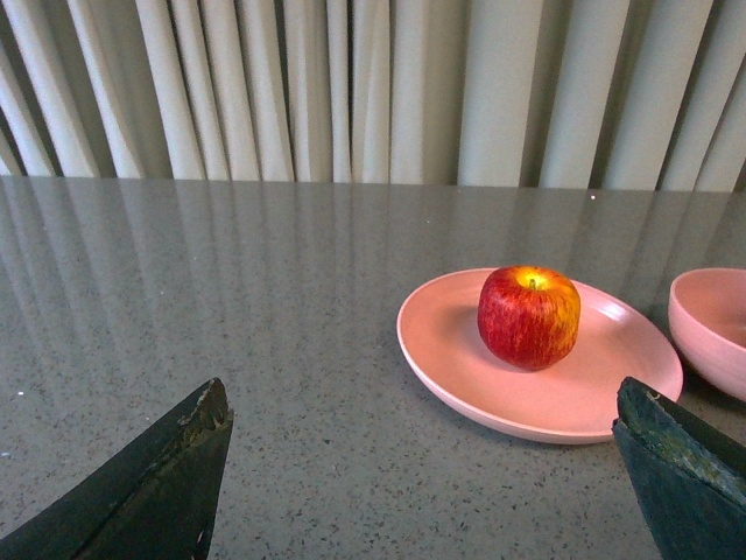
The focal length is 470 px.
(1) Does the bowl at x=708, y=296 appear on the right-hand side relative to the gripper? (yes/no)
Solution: yes
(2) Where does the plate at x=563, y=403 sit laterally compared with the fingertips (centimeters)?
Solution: 11.9 cm right
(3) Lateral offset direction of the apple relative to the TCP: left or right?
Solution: right
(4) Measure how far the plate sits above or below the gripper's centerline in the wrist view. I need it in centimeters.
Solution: 15.2 cm down
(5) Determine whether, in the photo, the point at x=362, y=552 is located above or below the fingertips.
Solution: below
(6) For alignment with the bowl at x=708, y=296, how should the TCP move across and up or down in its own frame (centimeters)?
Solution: 26.2 cm right and 12.3 cm down
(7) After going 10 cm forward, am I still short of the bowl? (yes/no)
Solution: yes
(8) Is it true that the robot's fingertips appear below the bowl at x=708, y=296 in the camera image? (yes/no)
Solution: yes
